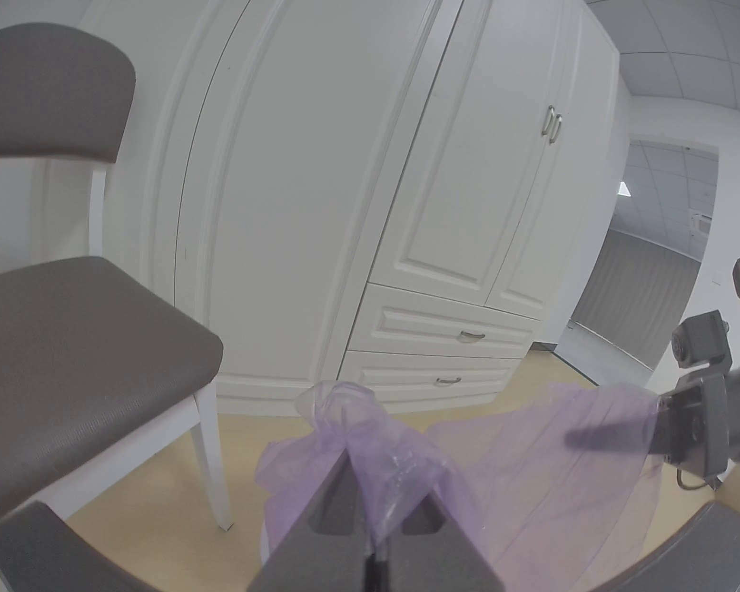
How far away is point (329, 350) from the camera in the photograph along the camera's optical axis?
1.951 feet

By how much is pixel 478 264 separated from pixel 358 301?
351mm

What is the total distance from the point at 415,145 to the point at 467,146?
138mm

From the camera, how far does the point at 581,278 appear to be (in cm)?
186.1

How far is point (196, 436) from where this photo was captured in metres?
0.22

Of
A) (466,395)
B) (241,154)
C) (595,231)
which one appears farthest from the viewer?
(595,231)

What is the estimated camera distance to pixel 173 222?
37.5 centimetres

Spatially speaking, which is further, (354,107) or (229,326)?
(229,326)

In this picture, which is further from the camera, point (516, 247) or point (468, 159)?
point (516, 247)

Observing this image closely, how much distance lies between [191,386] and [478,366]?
881mm

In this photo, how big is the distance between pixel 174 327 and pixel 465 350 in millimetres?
770

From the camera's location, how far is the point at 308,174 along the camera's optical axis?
43.0 cm

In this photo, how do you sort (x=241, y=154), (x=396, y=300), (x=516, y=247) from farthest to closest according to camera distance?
(x=516, y=247) > (x=396, y=300) > (x=241, y=154)

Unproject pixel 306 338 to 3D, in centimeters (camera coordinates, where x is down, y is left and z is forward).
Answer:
(9.8, 14.8, 56.2)

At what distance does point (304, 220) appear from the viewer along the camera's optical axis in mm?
461

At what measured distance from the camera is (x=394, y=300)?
0.60 m

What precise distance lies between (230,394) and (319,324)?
30.5 cm

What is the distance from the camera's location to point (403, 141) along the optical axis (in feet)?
1.50

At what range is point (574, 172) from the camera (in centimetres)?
64.3

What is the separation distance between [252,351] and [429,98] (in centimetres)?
67.7

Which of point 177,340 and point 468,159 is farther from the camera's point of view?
point 468,159

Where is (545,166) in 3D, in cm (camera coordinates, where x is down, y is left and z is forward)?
(-39.6, -52.0, 59.5)

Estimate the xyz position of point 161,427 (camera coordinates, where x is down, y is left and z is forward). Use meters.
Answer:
(0.114, 0.188, 0.162)
